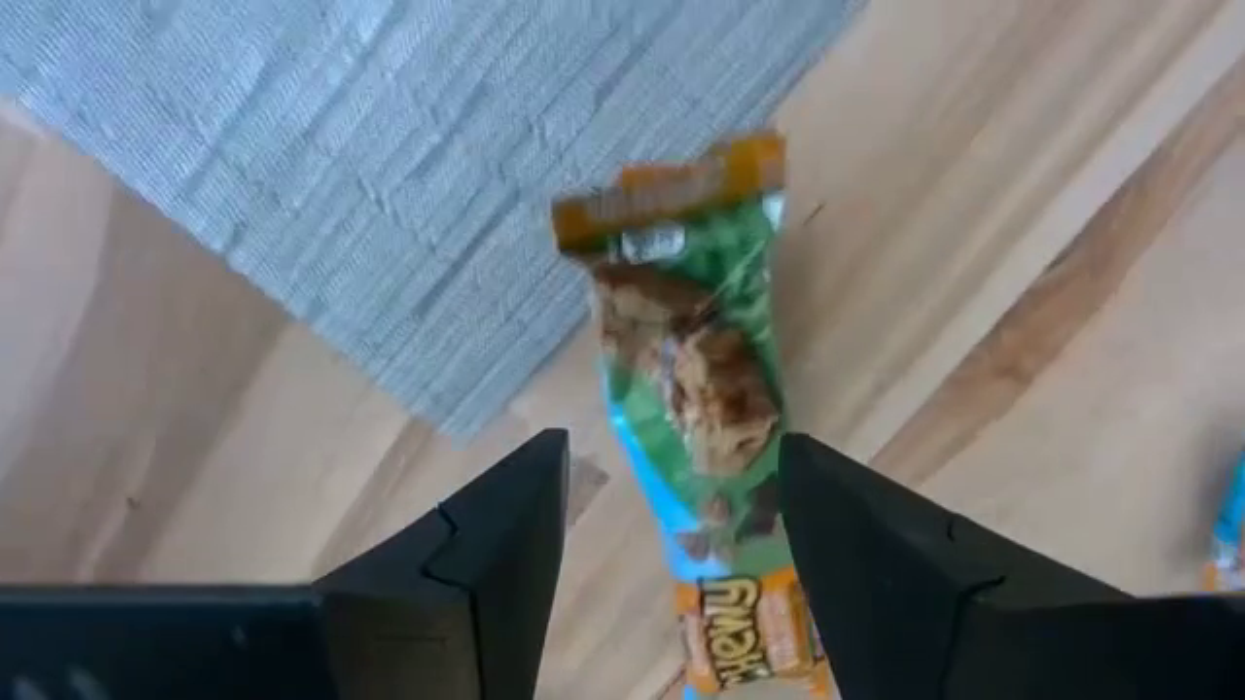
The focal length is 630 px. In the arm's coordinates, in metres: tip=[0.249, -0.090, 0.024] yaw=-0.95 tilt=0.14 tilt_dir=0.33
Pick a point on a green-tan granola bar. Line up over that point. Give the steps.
Green-tan granola bar: at (685, 350)
Going straight down, the gripper lands at: (683, 460)
Gap right in the picture ≈ 0.000 m
Gap up in the picture ≈ 0.021 m
Picture right, in the arm's axes = (cos(yaw), sin(yaw)) = (cos(-0.95), sin(-0.95)) = (0.582, -0.813)
Picture up, in the arm's axes = (-sin(yaw), cos(yaw)) = (0.813, 0.582)
Move = gap right · picture right + gap up · picture up = 0.000 · (0.582, -0.813) + 0.021 · (0.813, 0.582) = (0.017, 0.012) m
New position = tip + move = (0.249, -0.090) + (0.017, 0.012) = (0.266, -0.078) m
Length of the move = √(0.017² + 0.012²) = 0.021 m
Lined up before moving (within 0.02 m)? 0.021 ≥ 0.02, so no
